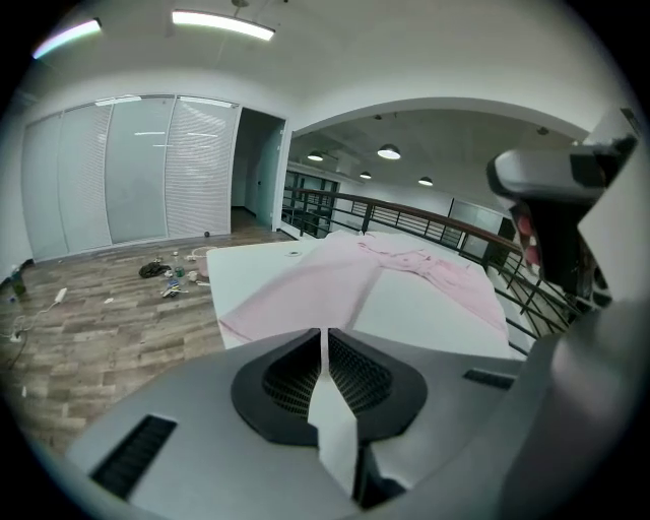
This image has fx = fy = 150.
1. please estimate depth for the sleeve at x=306, y=294
A rough figure will do. Don't use digits.
Two hundred forty-seven millimetres
2. What's the range from the camera to point x=223, y=196? A rough figure will do. Don't use digits.
Two thousand two hundred eighty-three millimetres
3. Tell me whether point x=355, y=308 is closer to the camera than point x=252, y=239. Return a boolean.
True
4. distance camera point x=242, y=283
A rough figure will do. Don't use digits.
Two hundred thirty-six millimetres
5. How far is it from the sleeve at x=306, y=294 over to point x=304, y=261? A rough figure will do. Don't use digits.
Ninety-eight millimetres
6. Who's closer to the camera, point x=289, y=303 or point x=304, y=261?
Point x=289, y=303
7. Along the viewing direction, how far away is point x=192, y=235? A rough figure will do. Don't use digits.
Two thousand one hundred fifty-five millimetres
8. Not the pixel distance, the real one: how far is point x=289, y=303 from point x=252, y=239? A rough figure will do. Don't use digits.
Two thousand six hundred nineteen millimetres
